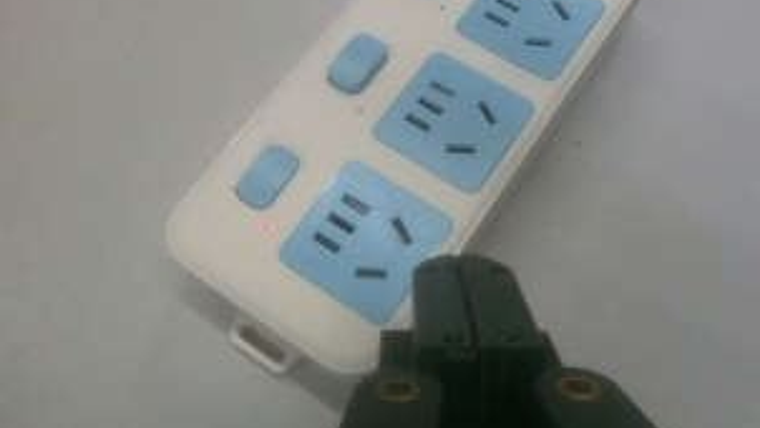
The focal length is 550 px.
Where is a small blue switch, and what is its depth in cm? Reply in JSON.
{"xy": [268, 177], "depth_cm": 14.8}
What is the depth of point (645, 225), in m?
0.174
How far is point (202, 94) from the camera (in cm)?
18.8
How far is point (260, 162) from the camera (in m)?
0.149
